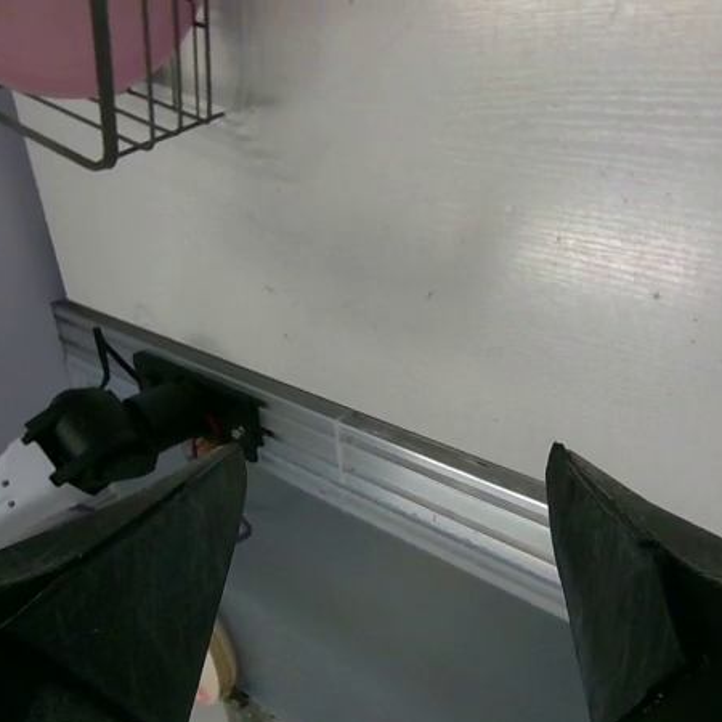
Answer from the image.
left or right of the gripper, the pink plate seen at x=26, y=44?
Left.
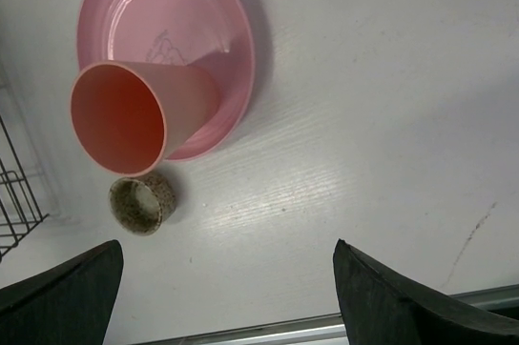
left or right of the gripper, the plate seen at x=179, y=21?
Left.
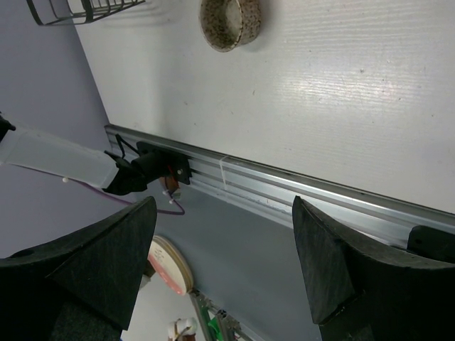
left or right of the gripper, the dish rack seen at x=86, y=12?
Left.
